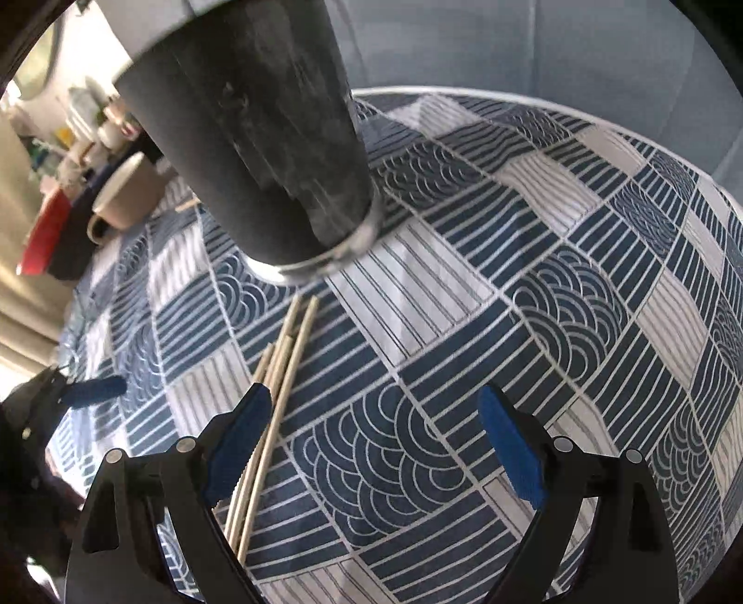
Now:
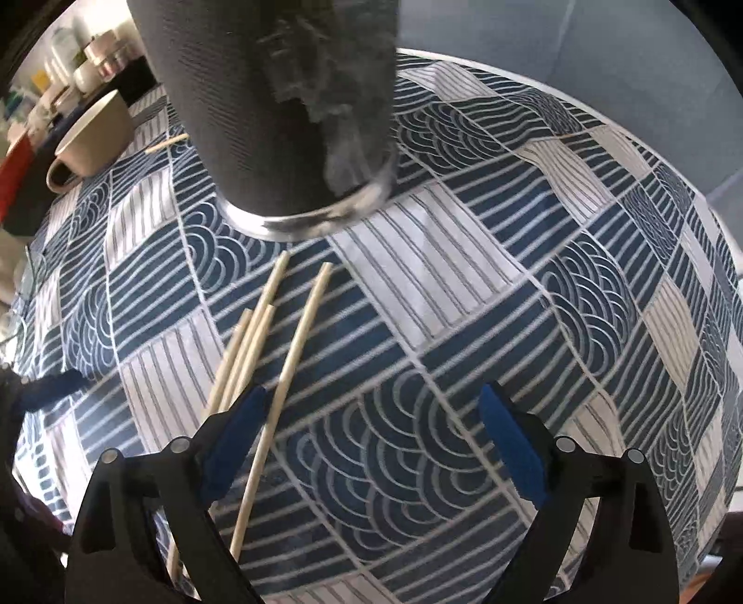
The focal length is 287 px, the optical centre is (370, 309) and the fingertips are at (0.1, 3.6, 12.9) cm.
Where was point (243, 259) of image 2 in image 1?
[262, 301]
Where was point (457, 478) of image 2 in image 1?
[435, 475]
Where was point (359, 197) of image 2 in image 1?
[353, 240]
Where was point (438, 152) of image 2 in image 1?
[419, 189]
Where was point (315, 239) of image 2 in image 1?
[316, 281]
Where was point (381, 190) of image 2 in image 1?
[370, 232]
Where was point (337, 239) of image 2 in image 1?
[333, 280]
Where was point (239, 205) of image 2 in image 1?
[255, 258]
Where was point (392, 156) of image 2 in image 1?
[375, 202]
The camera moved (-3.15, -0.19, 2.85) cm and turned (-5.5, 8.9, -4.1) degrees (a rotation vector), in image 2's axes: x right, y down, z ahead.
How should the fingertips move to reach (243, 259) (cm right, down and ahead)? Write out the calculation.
Same point in image 1: (262, 301)
Lens distortion: too large to triangulate
Depth by eye ≈ 14.0 cm
Right of the camera ≈ -6.7 cm
Down from the camera ≈ -2.6 cm
Offset = (right, down, depth) − fingertips = (-6.7, -2.6, 14.0) − (0.1, 3.6, 12.9) = (-6.8, -6.2, 1.1) cm
Is that point where the fingertips would close? no
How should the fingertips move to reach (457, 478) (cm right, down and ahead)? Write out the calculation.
Same point in image 1: (435, 475)
Lens distortion: too large to triangulate
Depth by eye ≈ 10.5 cm
Right of the camera ≈ 3.8 cm
Down from the camera ≈ 7.4 cm
Offset = (right, down, depth) − fingertips = (3.8, 7.4, 10.5) − (0.1, 3.6, 12.9) = (3.7, 3.8, -2.4) cm
Is that point where the fingertips would close? no
